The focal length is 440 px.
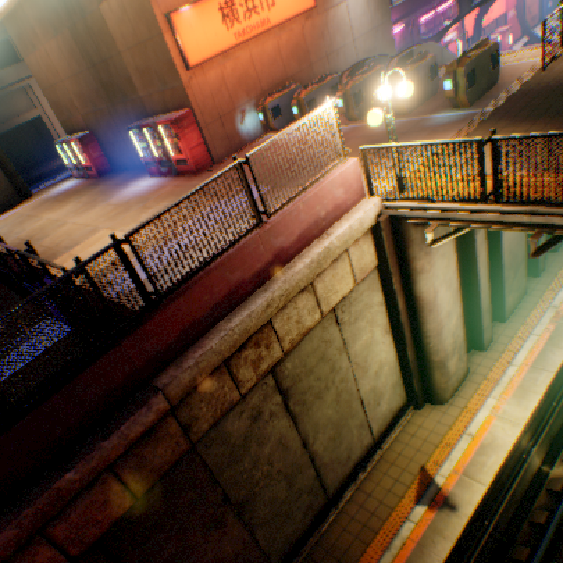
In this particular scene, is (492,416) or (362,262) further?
(492,416)

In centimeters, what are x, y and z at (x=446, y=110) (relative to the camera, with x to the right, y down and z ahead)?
(445, -460, 1304)

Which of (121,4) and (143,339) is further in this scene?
(121,4)

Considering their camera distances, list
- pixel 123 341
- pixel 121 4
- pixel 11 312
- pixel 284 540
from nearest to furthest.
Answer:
pixel 11 312 → pixel 123 341 → pixel 284 540 → pixel 121 4

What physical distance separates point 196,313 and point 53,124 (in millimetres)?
34452

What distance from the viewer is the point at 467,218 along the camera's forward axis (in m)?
8.45

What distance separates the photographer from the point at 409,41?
101 ft

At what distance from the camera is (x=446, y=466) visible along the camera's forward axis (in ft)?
35.6

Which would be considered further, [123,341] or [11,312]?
[123,341]

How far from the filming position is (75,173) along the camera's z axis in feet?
78.3

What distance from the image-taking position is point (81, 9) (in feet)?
54.1

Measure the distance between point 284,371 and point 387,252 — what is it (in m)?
3.50

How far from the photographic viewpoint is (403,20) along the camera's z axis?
30116 mm

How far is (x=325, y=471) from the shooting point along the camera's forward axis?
10.3 metres

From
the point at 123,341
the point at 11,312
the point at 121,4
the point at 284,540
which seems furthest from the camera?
the point at 121,4

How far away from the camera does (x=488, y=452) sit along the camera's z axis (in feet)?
35.7

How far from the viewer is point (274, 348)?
831cm

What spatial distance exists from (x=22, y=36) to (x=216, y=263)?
20318 millimetres

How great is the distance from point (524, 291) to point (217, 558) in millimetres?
12444

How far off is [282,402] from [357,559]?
416 cm

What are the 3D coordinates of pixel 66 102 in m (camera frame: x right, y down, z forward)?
(-10.52, -8.60, 21.63)

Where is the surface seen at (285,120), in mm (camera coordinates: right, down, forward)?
(73, -6086, 17724)

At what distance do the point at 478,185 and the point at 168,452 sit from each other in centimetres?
690
